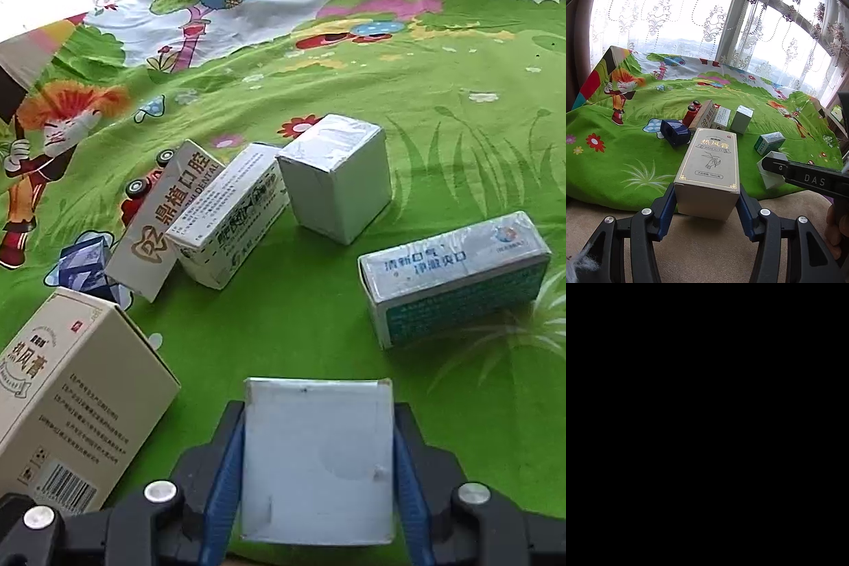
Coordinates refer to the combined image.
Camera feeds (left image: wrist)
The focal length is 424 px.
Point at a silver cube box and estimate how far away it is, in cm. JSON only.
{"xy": [337, 176], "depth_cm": 17.0}
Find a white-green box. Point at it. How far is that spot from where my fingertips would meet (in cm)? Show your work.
Where the fingertips would meet: pixel (323, 417), depth ≈ 12.9 cm
White-green box: pixel (454, 280), depth ≈ 14.0 cm
Ahead = object depth − fingertip depth = 14.0 − 12.9 = 1.1 cm
Right of the fingertips ≈ 4.5 cm
Down from the fingertips ≈ -4.4 cm
Total distance = √(ahead² + right² + down²) = √(1.1² + 4.5² + (-4.4)²) = 6.4 cm
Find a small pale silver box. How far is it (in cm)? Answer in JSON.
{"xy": [316, 458], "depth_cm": 10.2}
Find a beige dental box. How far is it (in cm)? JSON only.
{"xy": [165, 218], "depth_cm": 19.4}
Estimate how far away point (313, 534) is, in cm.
9.4
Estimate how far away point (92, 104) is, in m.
0.36
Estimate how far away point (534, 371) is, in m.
0.15
